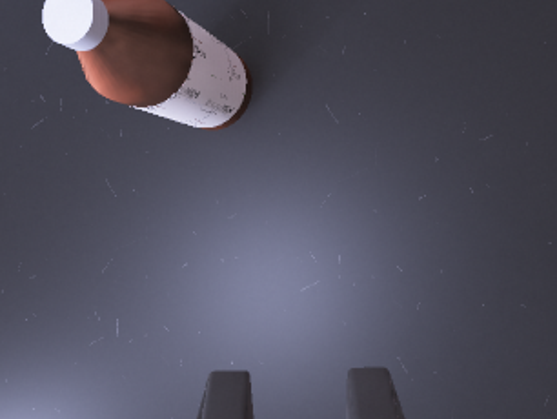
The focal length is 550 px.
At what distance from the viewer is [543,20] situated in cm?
38.6

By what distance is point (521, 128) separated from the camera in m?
0.390

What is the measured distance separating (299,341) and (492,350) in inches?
5.72

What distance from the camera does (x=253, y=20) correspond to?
0.448 m

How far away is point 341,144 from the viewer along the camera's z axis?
0.428m

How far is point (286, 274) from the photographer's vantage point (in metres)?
0.441

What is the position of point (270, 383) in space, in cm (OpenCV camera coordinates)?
(-0.7, 14.1, 44.6)

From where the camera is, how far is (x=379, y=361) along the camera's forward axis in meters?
0.420

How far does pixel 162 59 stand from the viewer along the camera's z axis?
12.64 inches

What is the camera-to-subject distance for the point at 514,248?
1.287 feet

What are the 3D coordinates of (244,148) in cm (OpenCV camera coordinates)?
(-2.7, -5.0, 45.1)
